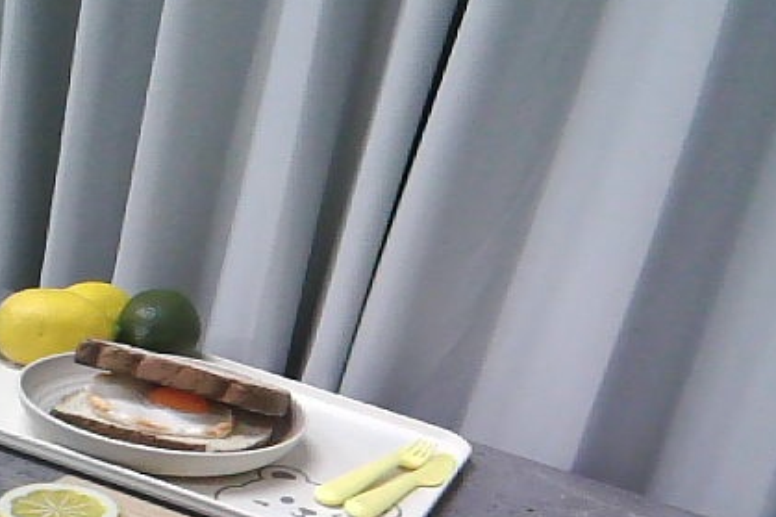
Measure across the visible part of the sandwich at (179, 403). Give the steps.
Actual size ~ 14.0 cm
Opposite edges: (88, 385), (287, 426)
Size in the image = sqrt((287 - 88)**2 + (426 - 385)**2) = 203 px
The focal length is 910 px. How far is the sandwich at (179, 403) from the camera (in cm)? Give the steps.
Distance = focal length * actual size / size in the image = 910 * 14.0 / 203 = 62.8 cm
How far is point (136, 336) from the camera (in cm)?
74.5
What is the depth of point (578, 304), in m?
0.801
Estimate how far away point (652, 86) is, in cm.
74.4
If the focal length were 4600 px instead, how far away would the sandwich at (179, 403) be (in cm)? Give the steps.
Distance = focal length * actual size / size in the image = 4600 * 14.0 / 203 = 317.2 cm
